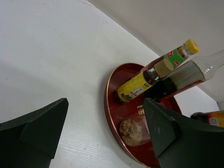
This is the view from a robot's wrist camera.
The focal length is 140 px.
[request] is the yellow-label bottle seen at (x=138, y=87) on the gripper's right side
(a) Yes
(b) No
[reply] a
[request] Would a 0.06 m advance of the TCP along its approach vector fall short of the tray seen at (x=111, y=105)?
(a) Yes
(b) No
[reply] a
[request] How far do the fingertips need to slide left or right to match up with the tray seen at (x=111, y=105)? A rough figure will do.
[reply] 0.01 m to the right
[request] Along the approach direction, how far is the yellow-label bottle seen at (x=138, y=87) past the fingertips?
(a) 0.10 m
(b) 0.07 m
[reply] a
